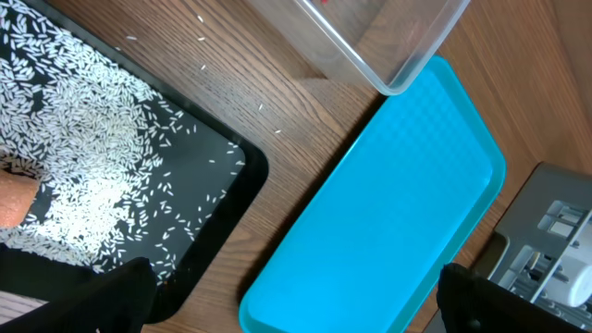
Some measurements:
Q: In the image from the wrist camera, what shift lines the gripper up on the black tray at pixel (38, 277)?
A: 20.3 cm to the left and 10.9 cm down.
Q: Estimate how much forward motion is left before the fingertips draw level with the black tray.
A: Something like 10.1 cm.
